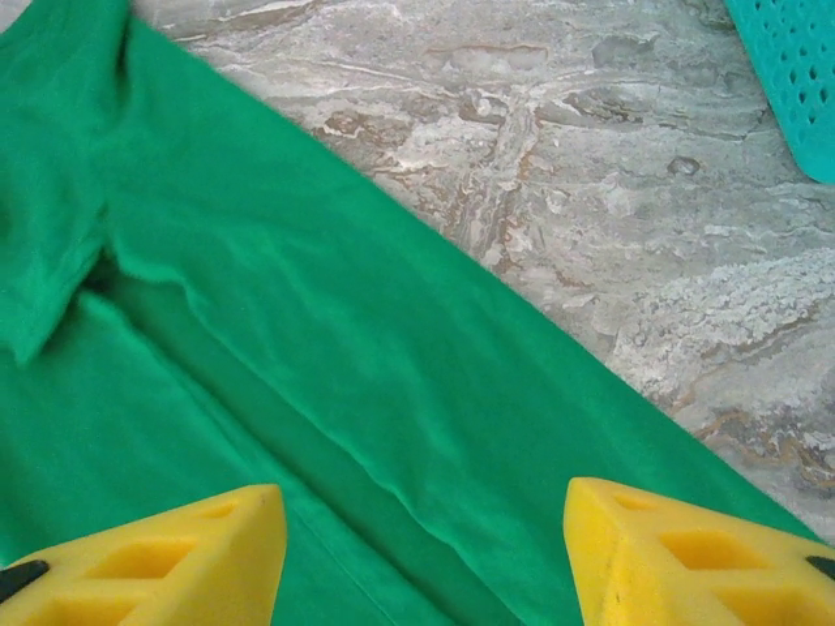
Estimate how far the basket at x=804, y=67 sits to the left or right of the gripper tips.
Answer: 15.4 cm to the right.
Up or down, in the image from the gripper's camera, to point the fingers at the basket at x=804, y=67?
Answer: Up.
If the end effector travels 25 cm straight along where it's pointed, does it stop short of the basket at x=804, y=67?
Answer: No.
